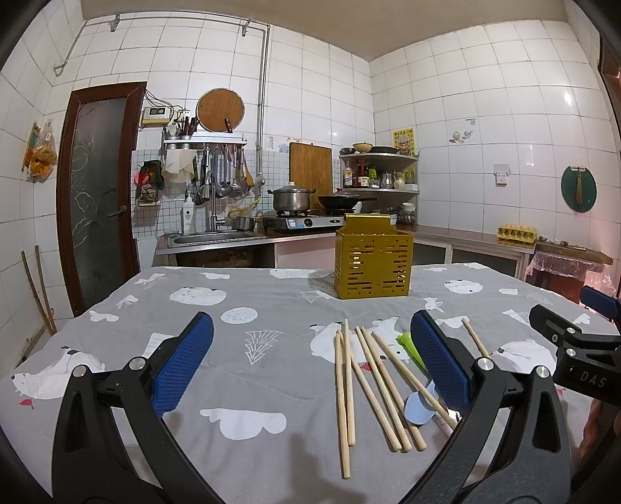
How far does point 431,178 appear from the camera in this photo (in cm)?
192.4

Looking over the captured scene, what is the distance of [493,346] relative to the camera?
0.817 feet

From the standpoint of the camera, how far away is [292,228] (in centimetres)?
136.4

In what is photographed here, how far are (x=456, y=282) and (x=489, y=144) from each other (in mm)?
1652

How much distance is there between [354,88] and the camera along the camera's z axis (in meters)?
2.15

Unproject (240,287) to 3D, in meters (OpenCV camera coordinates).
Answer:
(-0.153, 0.088, 0.509)

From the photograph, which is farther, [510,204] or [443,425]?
[510,204]

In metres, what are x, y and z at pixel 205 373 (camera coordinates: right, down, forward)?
(-0.119, 0.144, 0.227)

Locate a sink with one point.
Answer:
(214, 237)

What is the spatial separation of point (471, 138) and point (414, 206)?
2.772 feet

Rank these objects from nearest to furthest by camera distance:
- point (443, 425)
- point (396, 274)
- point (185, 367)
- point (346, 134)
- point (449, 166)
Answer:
point (185, 367) → point (443, 425) → point (396, 274) → point (449, 166) → point (346, 134)

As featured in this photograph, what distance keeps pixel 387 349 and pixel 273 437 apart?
0.18 m

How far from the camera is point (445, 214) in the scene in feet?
6.11

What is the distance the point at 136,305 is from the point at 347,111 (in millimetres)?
2423

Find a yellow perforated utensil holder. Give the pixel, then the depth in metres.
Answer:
(373, 260), 0.457 metres

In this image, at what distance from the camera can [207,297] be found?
0.43 metres

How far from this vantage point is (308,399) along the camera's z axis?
0.663 feet

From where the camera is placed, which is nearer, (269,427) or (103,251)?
(269,427)

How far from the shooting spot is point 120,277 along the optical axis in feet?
4.13
